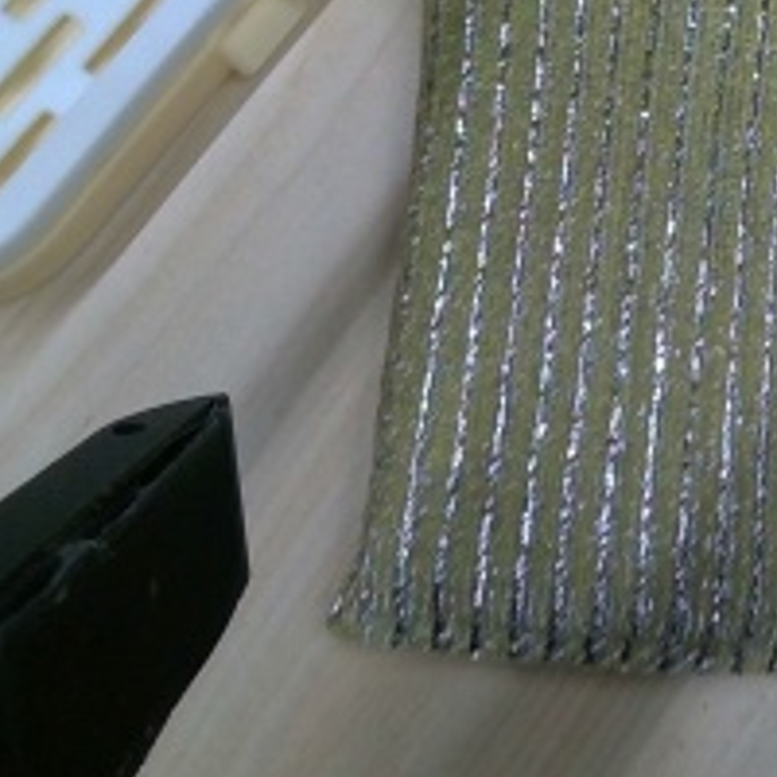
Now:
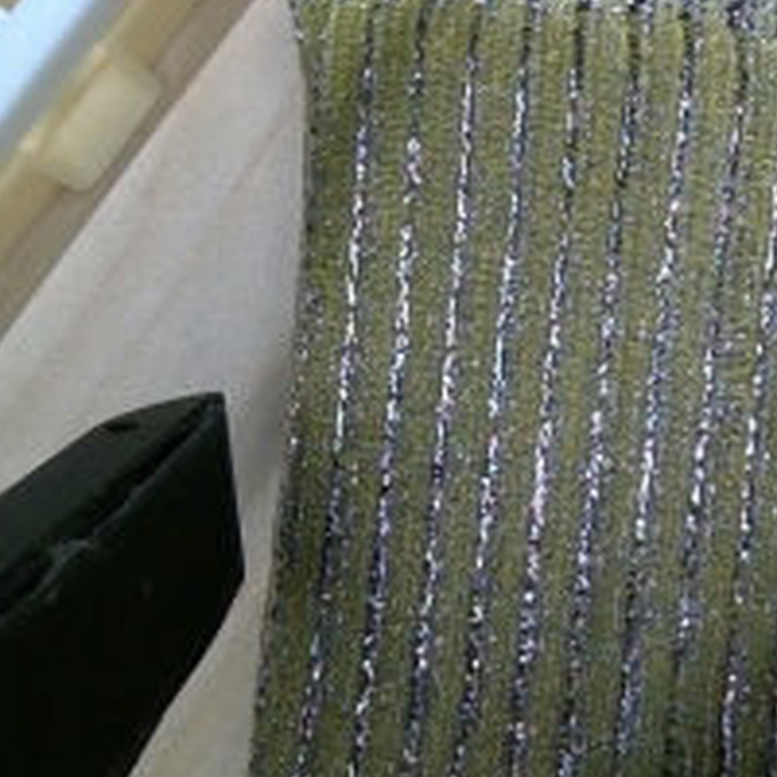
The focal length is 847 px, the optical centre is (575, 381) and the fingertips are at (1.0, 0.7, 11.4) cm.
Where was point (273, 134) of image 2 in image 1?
[390, 40]
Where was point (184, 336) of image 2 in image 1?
[317, 184]
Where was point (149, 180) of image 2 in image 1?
[294, 72]
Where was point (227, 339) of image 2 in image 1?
[351, 186]
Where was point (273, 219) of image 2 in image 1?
[389, 102]
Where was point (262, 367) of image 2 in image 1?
[376, 206]
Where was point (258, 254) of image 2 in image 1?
[376, 128]
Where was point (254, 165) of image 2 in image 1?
[374, 64]
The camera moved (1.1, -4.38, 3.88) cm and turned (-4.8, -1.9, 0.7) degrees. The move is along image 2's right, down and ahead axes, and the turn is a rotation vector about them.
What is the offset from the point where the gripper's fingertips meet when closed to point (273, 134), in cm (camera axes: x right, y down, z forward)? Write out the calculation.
Same point in image 1: (390, 40)
Lens distortion: small
Corrected for the turn = (390, 40) rotated by (4.8, 1.9, -0.7) degrees = (408, -41)
Shift in y = -41 - 134 = -175 px
Pixels from centre = -41 - 381 = -422 px
Depth = (focal length · move down - pixels from centre · move ahead) / shift = (847 · (-4.38) - (-422) · 3.88) / (-175) = (-3709.86 - (-1637.36)) / (-175) = -2072.5 / (-175) = 11.8 cm
Right of the camera = (x - centre x) · depth / focal length = (273 - 575) · 11.8 / 847 = -4.2 cm
Down from the camera = (y - centre y) · depth / focal length = (134 - 381) · 11.8 / 847 = -3.4 cm
Offset = (right, down, depth) - fingertips = (-4.2, -3.4, 11.8) - (1.0, 0.7, 11.4) = (-5.2, -4.1, 0.4) cm
Is that point where the fingertips would close? no
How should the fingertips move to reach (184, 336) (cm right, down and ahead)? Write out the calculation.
Same point in image 1: (317, 184)
Lens distortion: small
Corrected for the turn = (317, 184) rotated by (4.8, 1.9, -0.7) degrees = (339, 113)
Shift in y = 113 - 336 = -223 px
Pixels from centre = 113 - 381 = -268 px
Depth = (focal length · move down - pixels from centre · move ahead) / shift = (847 · (-4.38) - (-268) · 3.88) / (-223) = (-3709.86 - (-1039.84)) / (-223) = -2670.02 / (-223) = 12.0 cm
Right of the camera = (x - centre x) · depth / focal length = (184 - 575) · 12.0 / 847 = -5.5 cm
Down from the camera = (y - centre y) · depth / focal length = (336 - 381) · 12.0 / 847 = -0.6 cm
Offset = (right, down, depth) - fingertips = (-5.5, -0.6, 12.0) - (1.0, 0.7, 11.4) = (-6.5, -1.3, 0.6) cm
Is that point where the fingertips would close? no
